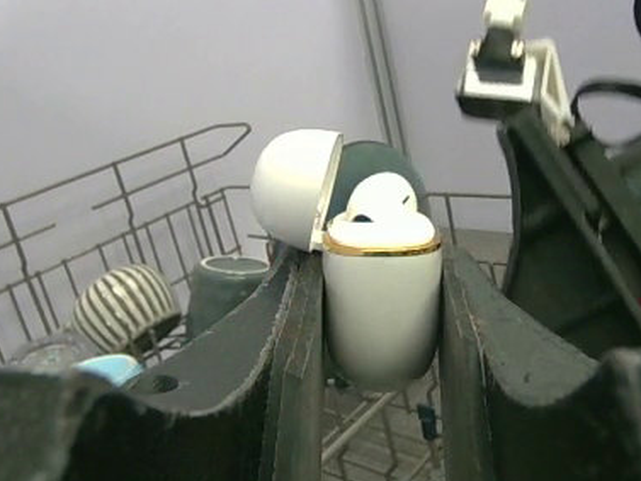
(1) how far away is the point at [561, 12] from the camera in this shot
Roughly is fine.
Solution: approx. 0.79 m
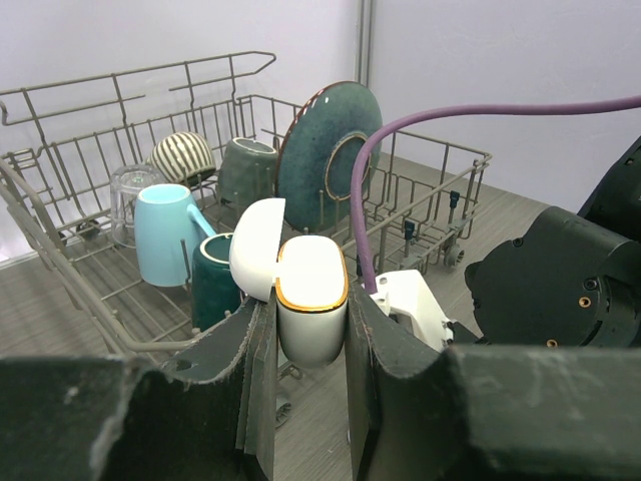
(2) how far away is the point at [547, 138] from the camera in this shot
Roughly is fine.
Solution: approx. 0.72 m
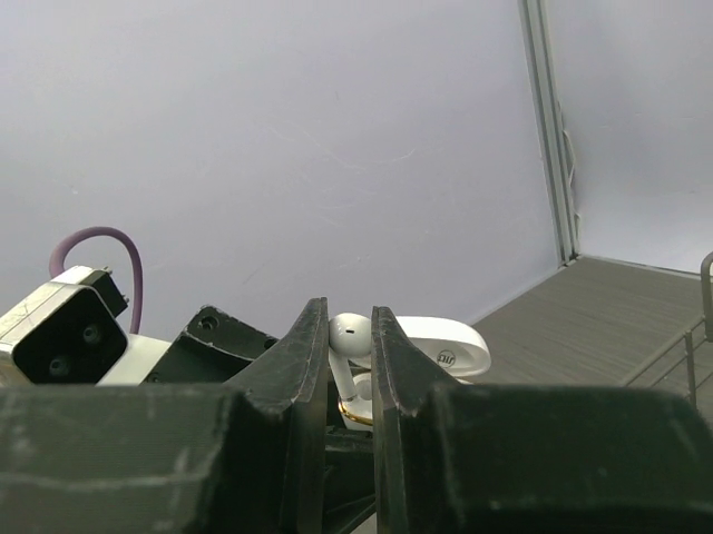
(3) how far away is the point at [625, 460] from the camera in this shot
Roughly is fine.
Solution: approx. 0.03 m
